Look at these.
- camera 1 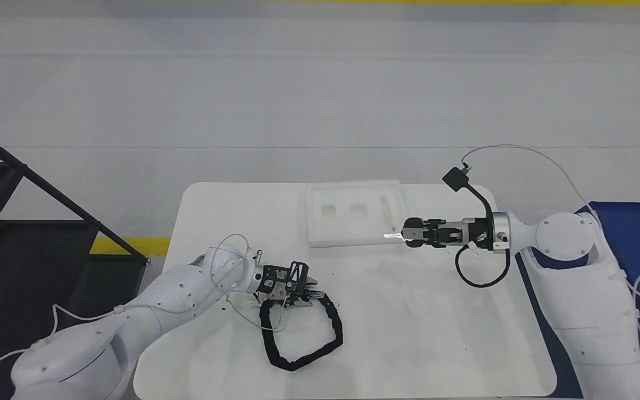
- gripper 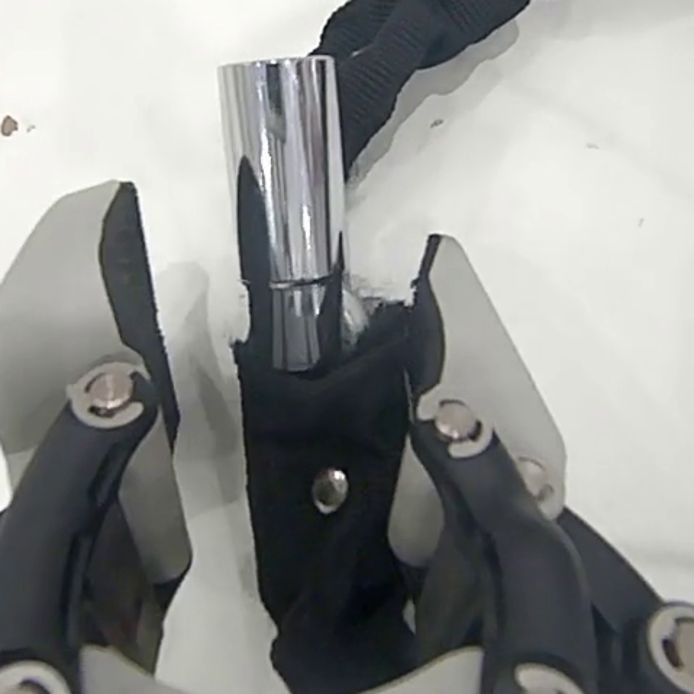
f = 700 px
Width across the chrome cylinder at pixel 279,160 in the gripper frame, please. About 0.7 inches, judging by the image.
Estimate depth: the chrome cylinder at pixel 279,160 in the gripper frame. I'd estimate 4.2 inches.
